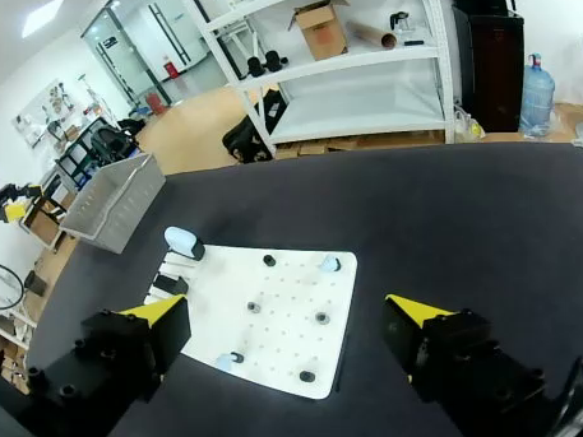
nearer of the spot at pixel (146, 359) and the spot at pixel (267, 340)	The spot at pixel (146, 359).
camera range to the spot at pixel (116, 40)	113 in.
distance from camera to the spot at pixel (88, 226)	25 in.
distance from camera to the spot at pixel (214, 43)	46 in.
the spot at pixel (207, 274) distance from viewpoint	14 in.
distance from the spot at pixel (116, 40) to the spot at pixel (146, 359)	190 in.
